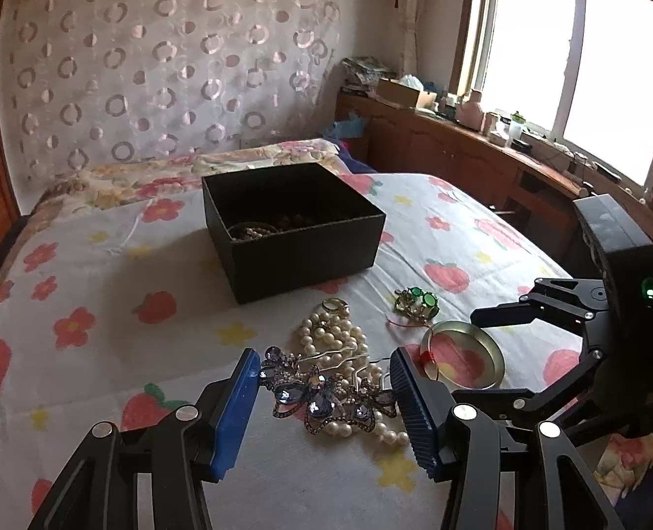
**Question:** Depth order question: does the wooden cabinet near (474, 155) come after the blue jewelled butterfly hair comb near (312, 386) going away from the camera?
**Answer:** Yes

